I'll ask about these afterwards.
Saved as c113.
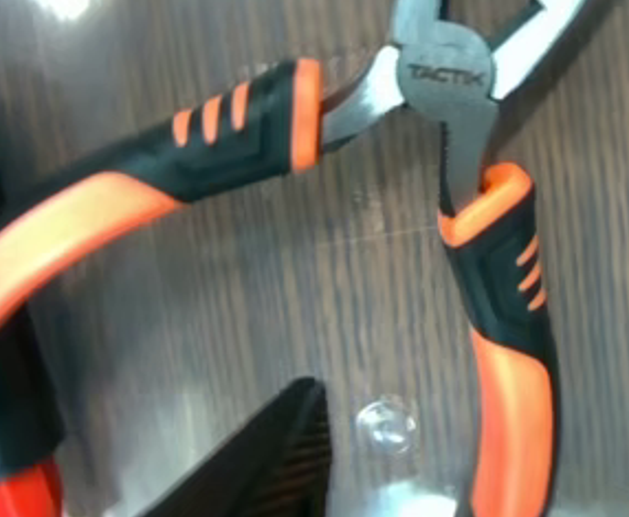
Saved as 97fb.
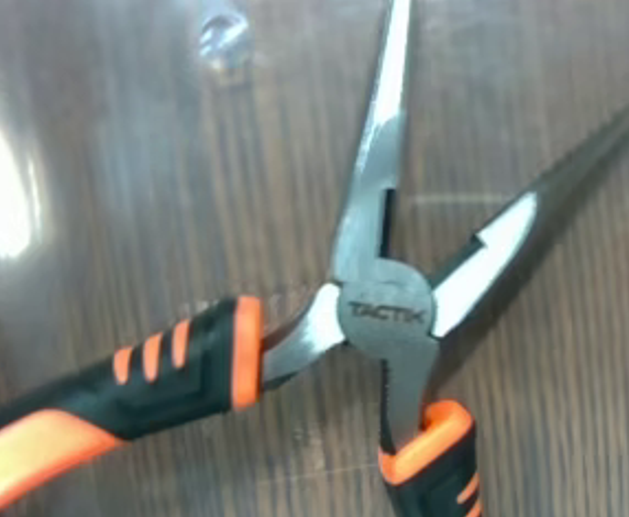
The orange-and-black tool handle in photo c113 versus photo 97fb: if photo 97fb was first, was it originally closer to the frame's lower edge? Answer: yes
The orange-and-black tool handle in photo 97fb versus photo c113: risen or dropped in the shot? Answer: dropped
